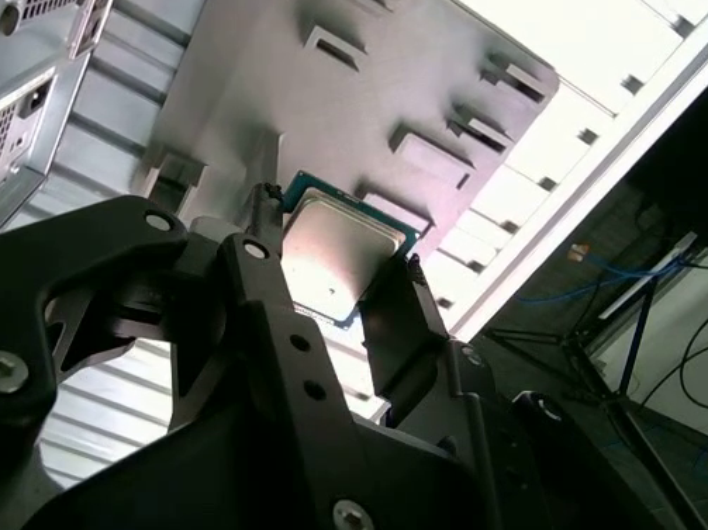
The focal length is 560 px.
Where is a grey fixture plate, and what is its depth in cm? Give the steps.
Pixel: (328, 61)
Edge pixels: (176, 77), (546, 104)
Apparent span = √((546 - 176)² + (104 - 77)²) = 371 px
Physical span ≈ 22.7 cm
Depth = focal length · physical span / apparent span = 560 · 22.7 / 371 = 34.3 cm
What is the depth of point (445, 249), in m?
0.43
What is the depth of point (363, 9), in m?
0.33
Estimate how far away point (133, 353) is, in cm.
47.8
